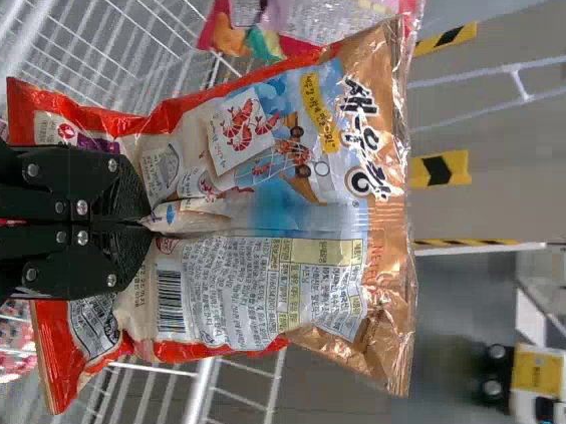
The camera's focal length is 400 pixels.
Can you tell me whether the point at (509, 125) or the point at (413, 154) is closer to the camera? -> The point at (509, 125).
Can you tell me whether the point at (436, 141) or the point at (397, 103) is closer to the camera? -> The point at (397, 103).
Can you tell me whether the point at (277, 274) or the point at (532, 43) is closer to the camera? -> The point at (277, 274).
How far away does the point at (434, 245) sit from the point where this was shot (metres)? -> 2.20m.
how far is the point at (434, 245) from the point at (436, 141) in real life
I need it in metres. -> 0.84m.
